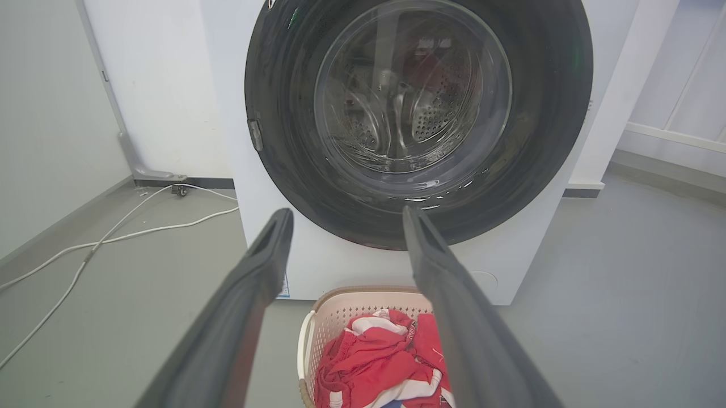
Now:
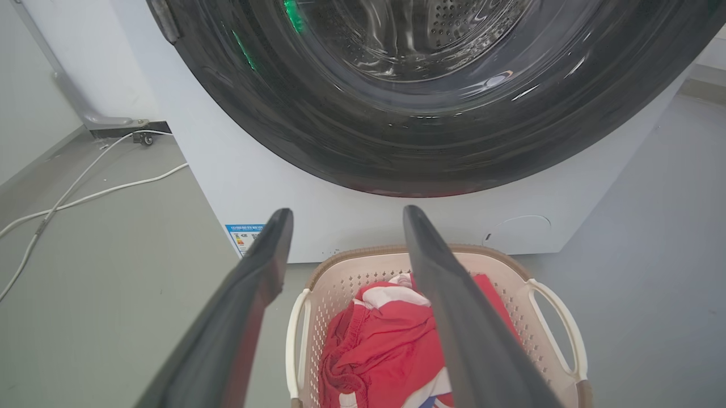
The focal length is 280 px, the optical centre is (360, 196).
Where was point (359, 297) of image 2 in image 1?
[349, 326]
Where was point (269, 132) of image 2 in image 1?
[301, 201]
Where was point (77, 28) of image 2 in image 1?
[147, 103]
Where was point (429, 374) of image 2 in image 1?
[396, 381]
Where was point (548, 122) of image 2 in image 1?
[474, 206]
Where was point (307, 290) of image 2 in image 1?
[313, 311]
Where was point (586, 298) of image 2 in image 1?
[532, 343]
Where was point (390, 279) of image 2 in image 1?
[373, 312]
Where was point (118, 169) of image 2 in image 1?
[156, 214]
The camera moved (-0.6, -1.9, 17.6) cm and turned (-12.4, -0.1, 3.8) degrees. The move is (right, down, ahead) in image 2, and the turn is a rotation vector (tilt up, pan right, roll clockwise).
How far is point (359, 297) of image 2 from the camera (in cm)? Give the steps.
Same point in image 1: (349, 326)
Lens distortion: small
Without the rotation = (349, 326) rotated by (12.4, 0.1, -3.8) degrees = (356, 259)
Parallax in y = 259 - 297 = -38 px
Pixels from centre = 259 - 196 = 63 px
Depth = (focal length × move down - pixels from centre × move ahead) / parallax = (280 × (-1.9) - 63 × 17.6) / (-38) = (-532 - 1108.8) / (-38) = -1640.8 / (-38) = 43.2 cm
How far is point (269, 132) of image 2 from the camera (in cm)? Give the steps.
Same point in image 1: (301, 201)
Lens distortion: small
Without the rotation = (301, 201) rotated by (12.4, 0.1, -3.8) degrees = (299, 144)
Parallax in x = 299 - 269 = 30 px
Pixels from centre = 299 - 360 = -61 px
Depth = (focal length × move right - pixels from centre × move ahead) / parallax = (280 × (-0.6) - (-61) × 17.6) / 30 = (-168 - (-1073.6)) / 30 = 905.6 / 30 = 30.2 cm
